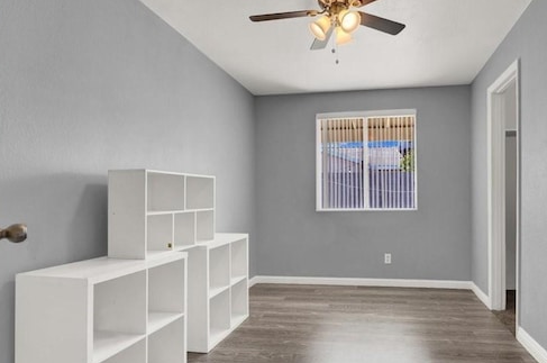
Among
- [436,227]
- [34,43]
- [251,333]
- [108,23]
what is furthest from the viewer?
[436,227]

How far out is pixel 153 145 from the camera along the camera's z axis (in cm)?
336

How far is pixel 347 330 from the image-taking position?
12.0 ft

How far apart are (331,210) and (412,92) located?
1784mm

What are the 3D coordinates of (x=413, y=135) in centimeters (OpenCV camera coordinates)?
(176, -58, 555)

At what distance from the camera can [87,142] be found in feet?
8.69

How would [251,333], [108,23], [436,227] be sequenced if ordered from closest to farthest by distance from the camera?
1. [108,23]
2. [251,333]
3. [436,227]

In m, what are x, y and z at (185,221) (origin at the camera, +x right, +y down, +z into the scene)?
(-0.64, 0.30, 3.35)

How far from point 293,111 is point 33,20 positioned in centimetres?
389

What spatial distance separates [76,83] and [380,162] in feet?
13.1

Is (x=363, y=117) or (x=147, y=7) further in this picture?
(x=363, y=117)

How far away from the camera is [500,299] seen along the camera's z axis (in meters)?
4.26

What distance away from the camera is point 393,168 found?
5.64m

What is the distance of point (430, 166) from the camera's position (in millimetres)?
5443

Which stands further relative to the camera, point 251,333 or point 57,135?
point 251,333

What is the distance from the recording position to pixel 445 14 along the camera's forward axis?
10.7 ft

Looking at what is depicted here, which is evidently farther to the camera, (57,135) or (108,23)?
(108,23)

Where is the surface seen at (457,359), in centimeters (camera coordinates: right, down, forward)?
(124, 119, 296)

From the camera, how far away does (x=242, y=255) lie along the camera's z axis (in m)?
4.23

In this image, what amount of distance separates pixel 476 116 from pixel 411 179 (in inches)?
42.7

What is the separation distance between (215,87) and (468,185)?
320 cm

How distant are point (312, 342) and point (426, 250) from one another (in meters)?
2.61

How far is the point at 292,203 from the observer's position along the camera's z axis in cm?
583
